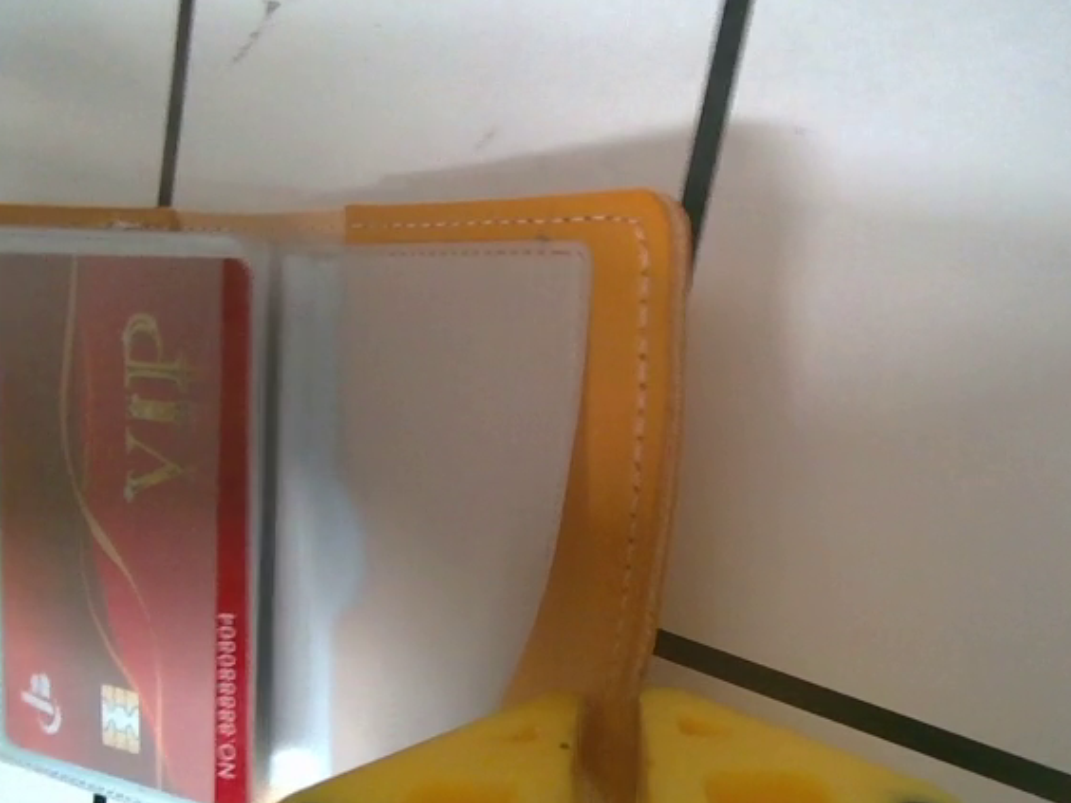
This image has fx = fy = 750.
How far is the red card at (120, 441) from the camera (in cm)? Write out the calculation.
Actual size ≈ 8.5 cm
Opposite edges: (120, 257), (120, 777)
Size in the image = 777 − 257 = 520 px
Distance = focal length × actual size ÷ size in the image = 750 × 8.5 ÷ 520 = 12.3 cm
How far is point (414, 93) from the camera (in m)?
0.114
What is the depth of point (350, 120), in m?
0.119
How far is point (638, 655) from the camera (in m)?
0.099
